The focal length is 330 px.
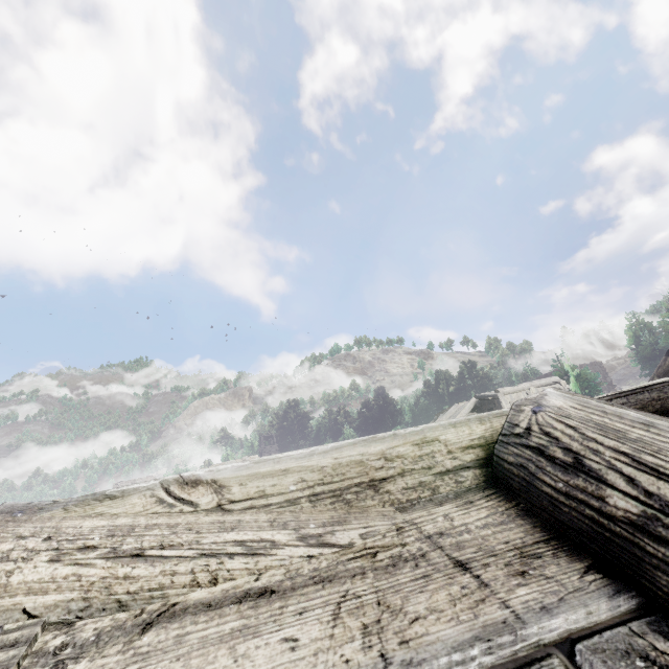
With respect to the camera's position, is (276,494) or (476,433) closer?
(276,494)

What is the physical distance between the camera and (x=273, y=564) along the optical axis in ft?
3.42

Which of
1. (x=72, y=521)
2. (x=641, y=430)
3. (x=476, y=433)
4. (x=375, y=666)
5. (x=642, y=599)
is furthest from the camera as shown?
(x=476, y=433)

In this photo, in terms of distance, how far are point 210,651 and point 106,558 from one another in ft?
1.44

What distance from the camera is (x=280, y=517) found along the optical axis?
1.15 m

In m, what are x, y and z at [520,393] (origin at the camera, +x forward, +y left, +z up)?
(20.73, -11.50, -3.66)

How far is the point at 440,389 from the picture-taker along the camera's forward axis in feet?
257

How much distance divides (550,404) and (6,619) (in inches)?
71.8

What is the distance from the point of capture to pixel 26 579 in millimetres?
968

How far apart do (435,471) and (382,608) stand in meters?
0.56

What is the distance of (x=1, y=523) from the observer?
42.4 inches

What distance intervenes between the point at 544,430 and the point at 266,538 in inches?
39.6

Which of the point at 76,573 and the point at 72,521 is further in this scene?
the point at 72,521

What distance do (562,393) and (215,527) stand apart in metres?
1.35

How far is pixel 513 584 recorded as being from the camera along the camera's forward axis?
884mm

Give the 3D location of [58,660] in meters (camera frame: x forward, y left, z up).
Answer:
(0.85, 0.70, -0.82)

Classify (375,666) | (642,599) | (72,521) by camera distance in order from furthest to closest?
1. (72,521)
2. (642,599)
3. (375,666)

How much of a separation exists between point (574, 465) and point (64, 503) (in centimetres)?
169

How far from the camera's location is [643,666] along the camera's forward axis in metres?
0.68

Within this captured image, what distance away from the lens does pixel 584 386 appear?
2483 centimetres

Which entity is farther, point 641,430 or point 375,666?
point 641,430

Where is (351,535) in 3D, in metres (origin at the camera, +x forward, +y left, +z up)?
(1.11, -0.06, -0.67)

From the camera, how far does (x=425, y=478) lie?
1.31m
